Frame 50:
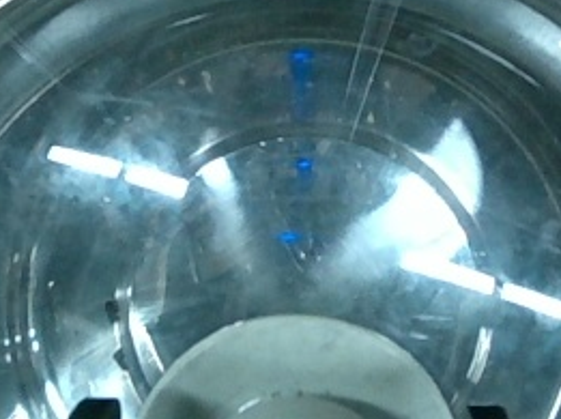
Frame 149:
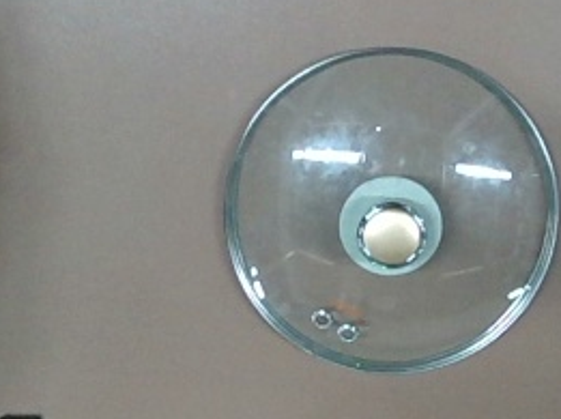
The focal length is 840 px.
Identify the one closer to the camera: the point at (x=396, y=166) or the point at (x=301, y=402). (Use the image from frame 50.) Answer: Depth-wise, of the point at (x=396, y=166) and the point at (x=301, y=402), the nearer is the point at (x=301, y=402).
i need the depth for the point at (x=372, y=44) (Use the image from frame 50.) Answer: The camera sees the point at (x=372, y=44) at a depth of 22.6 cm.
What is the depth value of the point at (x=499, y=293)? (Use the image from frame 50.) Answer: Measured from the camera, the point at (x=499, y=293) is 27.4 cm away.
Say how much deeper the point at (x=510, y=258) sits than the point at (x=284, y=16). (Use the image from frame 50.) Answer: Depth-wise, the point at (x=510, y=258) exceeds the point at (x=284, y=16) by 5.2 cm.
